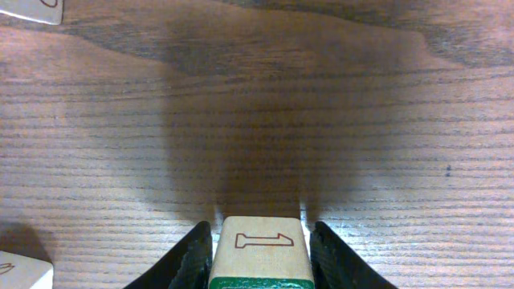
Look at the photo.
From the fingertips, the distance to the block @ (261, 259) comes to 1.9 cm.
